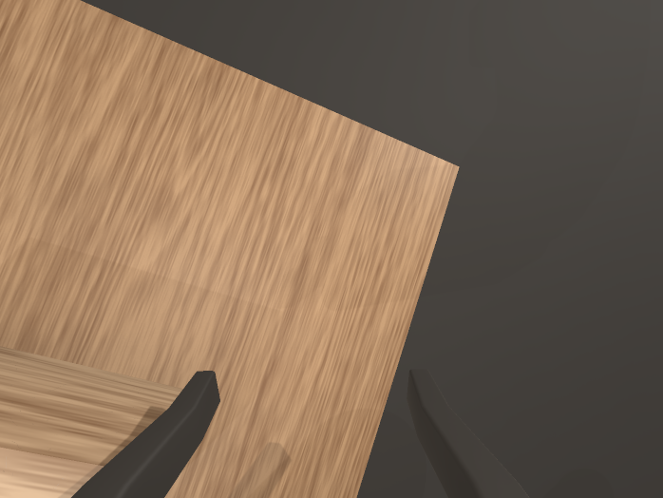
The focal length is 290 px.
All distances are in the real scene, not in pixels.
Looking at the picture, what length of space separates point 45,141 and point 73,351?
10.8cm

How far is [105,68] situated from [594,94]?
31.6cm

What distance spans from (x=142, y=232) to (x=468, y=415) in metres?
0.23

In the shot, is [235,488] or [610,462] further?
[610,462]

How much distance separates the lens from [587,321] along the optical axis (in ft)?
0.67

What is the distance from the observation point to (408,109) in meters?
0.19

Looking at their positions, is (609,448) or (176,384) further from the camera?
(609,448)

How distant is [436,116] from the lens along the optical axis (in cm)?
18.9

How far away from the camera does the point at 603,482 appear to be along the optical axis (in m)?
0.20

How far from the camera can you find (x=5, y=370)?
0.13m

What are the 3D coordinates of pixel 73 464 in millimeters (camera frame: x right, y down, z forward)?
(-84, 70, 96)

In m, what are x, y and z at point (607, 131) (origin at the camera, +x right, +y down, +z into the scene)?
(0.204, -0.086, 0.212)

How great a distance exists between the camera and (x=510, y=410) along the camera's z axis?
0.19 metres

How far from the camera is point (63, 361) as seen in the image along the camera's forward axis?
5.86 inches

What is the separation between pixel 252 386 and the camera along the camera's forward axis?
0.17 m

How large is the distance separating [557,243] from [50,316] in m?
0.31
